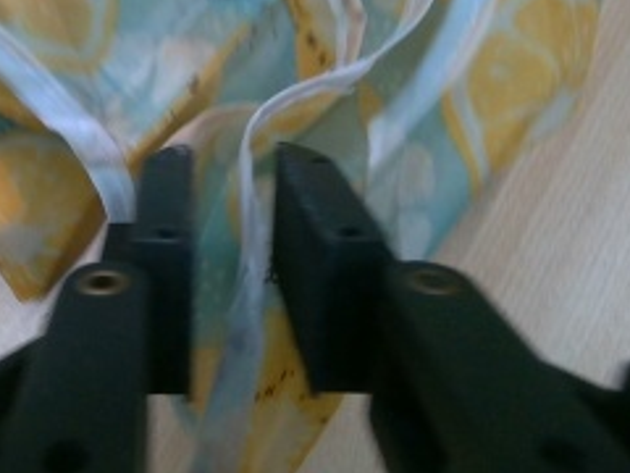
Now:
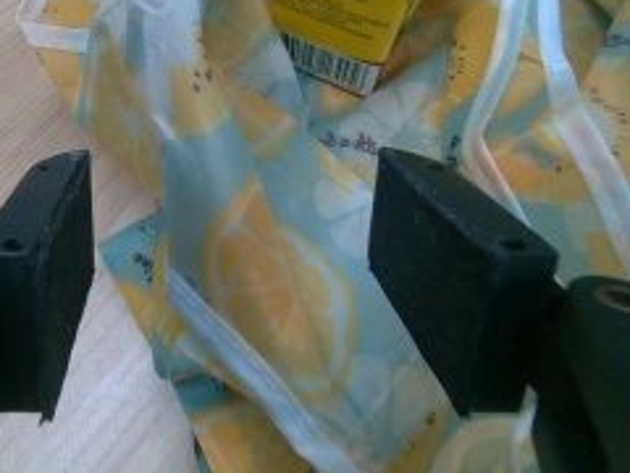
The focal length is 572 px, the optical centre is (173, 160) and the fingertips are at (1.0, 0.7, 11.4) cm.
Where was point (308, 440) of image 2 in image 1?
[59, 110]
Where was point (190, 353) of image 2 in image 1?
out of view
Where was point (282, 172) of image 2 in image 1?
out of view
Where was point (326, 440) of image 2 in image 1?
[80, 109]
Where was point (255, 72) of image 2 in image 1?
out of view
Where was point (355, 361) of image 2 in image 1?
[114, 38]
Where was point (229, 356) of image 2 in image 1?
out of view
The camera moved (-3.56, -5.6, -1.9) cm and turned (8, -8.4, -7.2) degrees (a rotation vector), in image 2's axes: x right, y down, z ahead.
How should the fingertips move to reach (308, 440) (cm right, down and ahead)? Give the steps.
Match in image 1: (59, 110)
Lens distortion: small
Corrected for the turn = (59, 110) rotated by (-8, 8.4, 7.2) degrees = (146, 182)
Disparity in y = 182 − 440 = -258 px
Pixels from centre = 182 − 160 = 22 px
Depth = (focal length × move down − pixels from centre × move ahead) / disparity = (572 × (-5.6) − 22 × (-1.9)) / (-258) = (-3203.2 − (-41.8)) / (-258) = -3161.4 / (-258) = 12.3 cm
Right of the camera = (x − centre x) × depth / focal length = (308 − 173) × 12.3 / 572 = 2.9 cm
Down from the camera = (y − centre y) × depth / focal length = (440 − 160) × 12.3 / 572 = 6.0 cm
Offset = (right, down, depth) − fingertips = (2.9, 6.0, 12.3) − (1.0, 0.7, 11.4) = (1.9, 5.3, 0.9) cm
Between the fingers? no
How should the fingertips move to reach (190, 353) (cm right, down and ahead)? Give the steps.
Match in image 1: out of view, so can't triangulate
Depth ≈ 14.5 cm
Right of the camera = (x − centre x) × depth / focal length = (190 − 173) × 14.5 / 572 = 0.4 cm
Down from the camera = (y − centre y) × depth / focal length = (353 − 160) × 14.5 / 572 = 4.9 cm
Offset = (right, down, depth) − fingertips = (0.4, 4.9, 14.5) − (1.0, 0.7, 11.4) = (-0.6, 4.2, 3.1) cm
Between the fingers? no
